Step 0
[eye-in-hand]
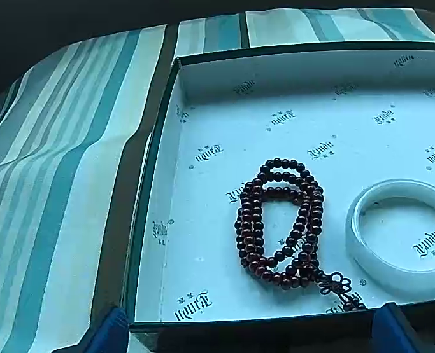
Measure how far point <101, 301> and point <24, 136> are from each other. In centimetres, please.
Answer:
23 cm
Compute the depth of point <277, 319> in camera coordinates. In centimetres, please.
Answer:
14 cm
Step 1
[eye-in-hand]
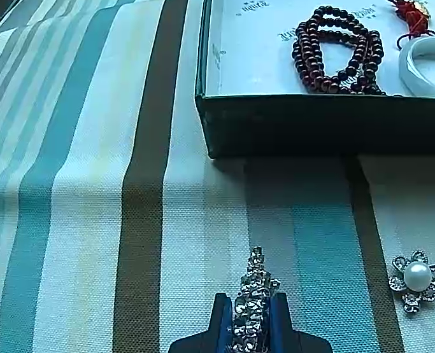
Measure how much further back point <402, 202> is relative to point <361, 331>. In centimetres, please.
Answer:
3 cm
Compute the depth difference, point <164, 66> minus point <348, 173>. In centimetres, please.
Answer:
6 cm
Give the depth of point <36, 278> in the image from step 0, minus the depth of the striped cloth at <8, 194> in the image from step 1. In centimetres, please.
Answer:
5 cm
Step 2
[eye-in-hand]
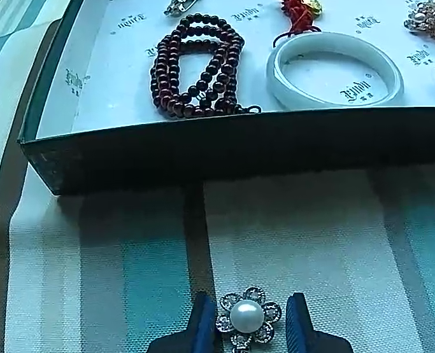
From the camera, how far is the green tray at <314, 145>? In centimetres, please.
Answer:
15 cm
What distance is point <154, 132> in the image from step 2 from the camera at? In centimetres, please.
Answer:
13 cm
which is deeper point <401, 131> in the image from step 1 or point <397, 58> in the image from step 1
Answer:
point <397, 58> in the image from step 1
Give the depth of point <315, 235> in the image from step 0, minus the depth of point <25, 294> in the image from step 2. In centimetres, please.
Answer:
6 cm
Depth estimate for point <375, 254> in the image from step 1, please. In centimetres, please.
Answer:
14 cm
